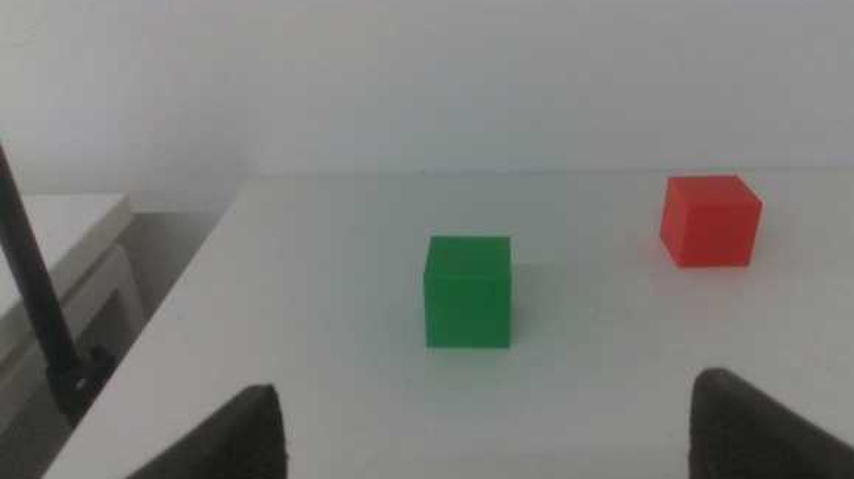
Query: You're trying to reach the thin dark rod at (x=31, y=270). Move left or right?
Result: Hmm, left.
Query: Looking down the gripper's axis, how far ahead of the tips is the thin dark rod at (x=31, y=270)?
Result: Around 10in forward.
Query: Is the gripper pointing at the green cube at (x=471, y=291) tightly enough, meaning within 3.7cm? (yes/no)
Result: No.
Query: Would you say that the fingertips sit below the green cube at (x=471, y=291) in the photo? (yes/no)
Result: Yes.
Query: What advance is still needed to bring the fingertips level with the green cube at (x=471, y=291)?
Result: It's 10in.
